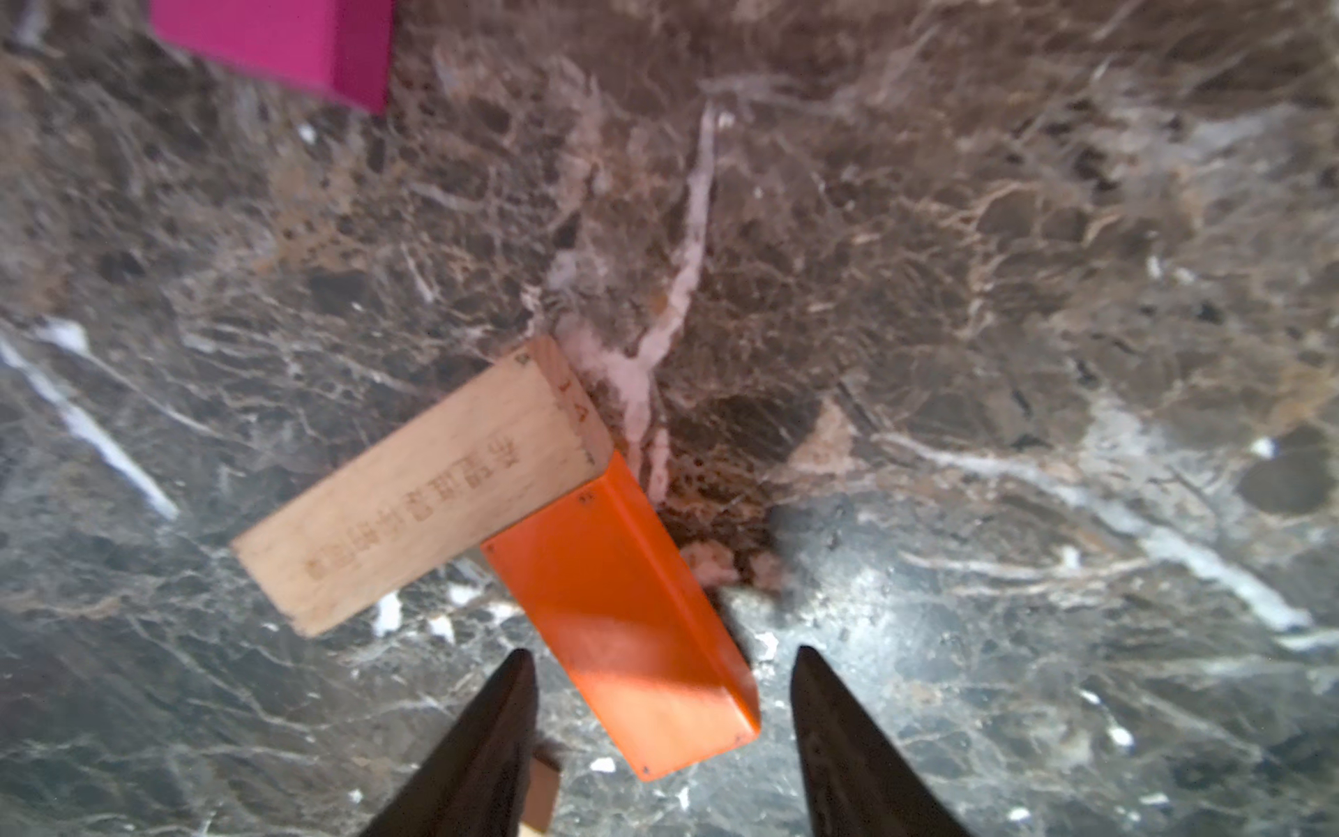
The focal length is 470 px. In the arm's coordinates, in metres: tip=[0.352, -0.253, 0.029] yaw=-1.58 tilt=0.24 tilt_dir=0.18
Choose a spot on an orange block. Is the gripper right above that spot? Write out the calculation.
Orange block: at (588, 562)
Spot straight below the gripper: (658, 671)
Offset right in the image: about -0.013 m
Offset up in the image: about 0.023 m
Image right, in the arm's axes = (cos(yaw), sin(yaw)) = (cos(-1.58), sin(-1.58)) = (-0.009, -1.000)
Image up, in the arm's axes = (-sin(yaw), cos(yaw)) = (1.000, -0.009)
Move = offset right * image right + offset up * image up = -0.013 * (-0.009, -1.000) + 0.023 * (1.000, -0.009) = (0.023, 0.013) m
Goal = tip + move = (0.352, -0.253) + (0.023, 0.013) = (0.375, -0.240) m
Length of the move = sqrt(0.023^2 + 0.013^2) = 0.026 m
Lined up (within 0.02 m)? 0.026 >= 0.02, so no
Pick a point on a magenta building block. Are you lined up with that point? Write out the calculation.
Magenta building block: at (318, 44)
Spot straight below the gripper: (658, 671)
Offset right in the image: about -0.049 m
Offset up in the image: about 0.104 m
Image right, in the arm's axes = (cos(yaw), sin(yaw)) = (cos(-1.58), sin(-1.58)) = (-0.009, -1.000)
Image up, in the arm's axes = (-sin(yaw), cos(yaw)) = (1.000, -0.009)
Move = offset right * image right + offset up * image up = -0.049 * (-0.009, -1.000) + 0.104 * (1.000, -0.009) = (0.104, 0.048) m
Goal = tip + move = (0.352, -0.253) + (0.104, 0.048) = (0.456, -0.205) m
Length of the move = sqrt(0.104^2 + 0.048^2) = 0.115 m
Lined up (within 0.02 m)? 0.115 >= 0.02, so no
